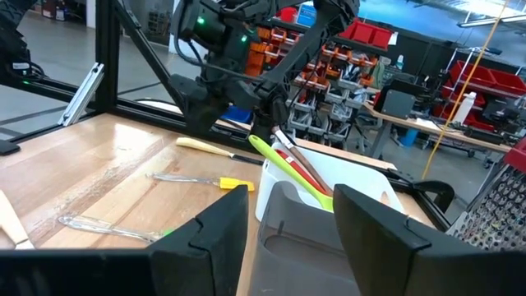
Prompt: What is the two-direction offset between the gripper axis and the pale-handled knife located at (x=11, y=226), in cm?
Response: 27.4 centimeters left and 11.6 centimeters down.

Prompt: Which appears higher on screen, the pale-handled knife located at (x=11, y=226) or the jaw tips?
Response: The jaw tips.

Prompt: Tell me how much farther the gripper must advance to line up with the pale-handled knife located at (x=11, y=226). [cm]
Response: Roughly 13.4 centimeters.

